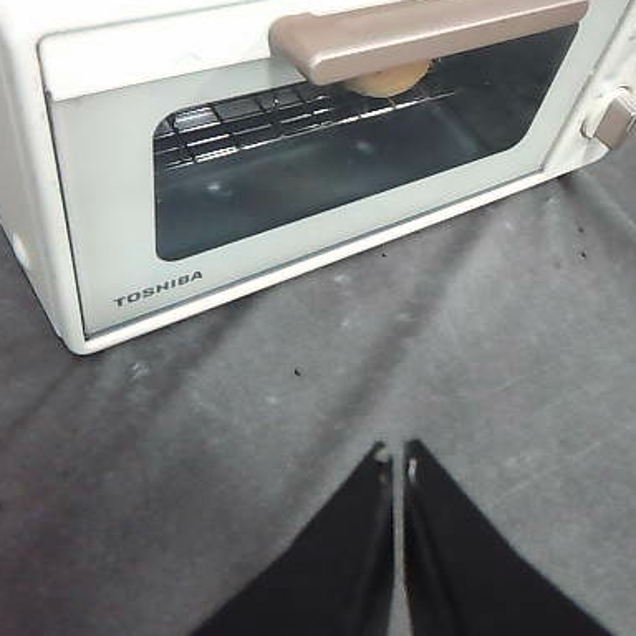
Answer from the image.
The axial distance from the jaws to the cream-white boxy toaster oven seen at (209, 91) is 163mm.
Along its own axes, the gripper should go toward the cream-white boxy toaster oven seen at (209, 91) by 68mm to the left and 42mm up.
